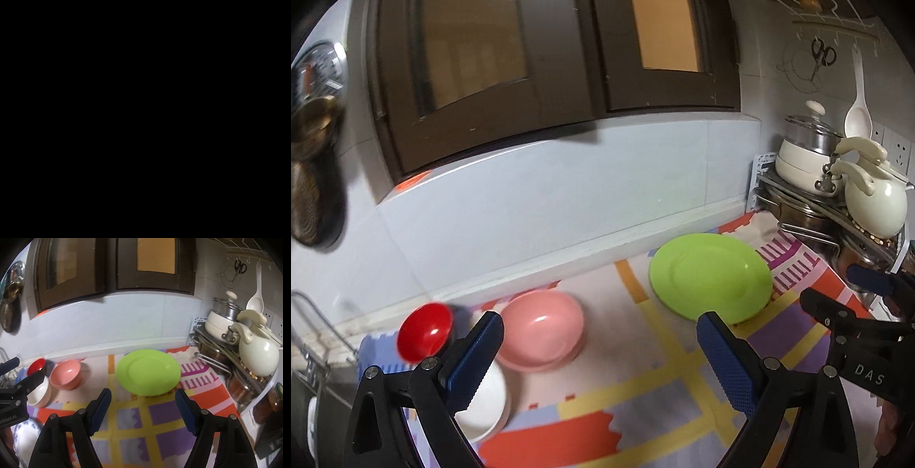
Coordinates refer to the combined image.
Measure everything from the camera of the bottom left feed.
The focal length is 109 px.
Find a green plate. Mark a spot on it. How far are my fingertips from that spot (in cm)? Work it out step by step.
Where the fingertips would meet: pixel (144, 389), depth ≈ 12.9 cm
Green plate: pixel (148, 372), depth ≈ 36.9 cm
Forward = object depth − fingertip depth = 36.9 − 12.9 = 24.0 cm
Right of the fingertips ≈ 1.7 cm
Down from the fingertips ≈ 0.6 cm
Total distance = √(forward² + right² + down²) = √(24.0² + 1.7² + 0.6²) = 24.1 cm
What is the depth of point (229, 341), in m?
0.274
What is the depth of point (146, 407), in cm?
27.3
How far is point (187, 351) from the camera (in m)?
0.455
